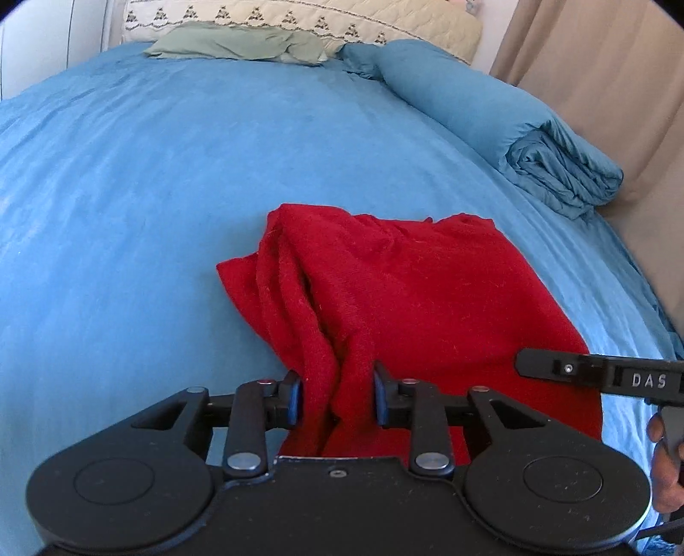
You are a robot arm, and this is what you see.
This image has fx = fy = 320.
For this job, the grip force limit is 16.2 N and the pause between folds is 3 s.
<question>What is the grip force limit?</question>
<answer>16.2 N</answer>
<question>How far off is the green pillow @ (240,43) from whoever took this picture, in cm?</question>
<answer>84.2</answer>
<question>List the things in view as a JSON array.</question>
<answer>["red cloth", "blue bed", "rolled blue duvet", "green pillow", "cream headboard", "beige curtain", "black gripper", "hand"]</answer>
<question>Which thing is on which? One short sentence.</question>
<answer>The green pillow is on the blue bed.</answer>
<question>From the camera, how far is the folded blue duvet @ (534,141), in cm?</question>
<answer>49.6</answer>
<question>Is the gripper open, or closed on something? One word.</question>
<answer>Closed</answer>
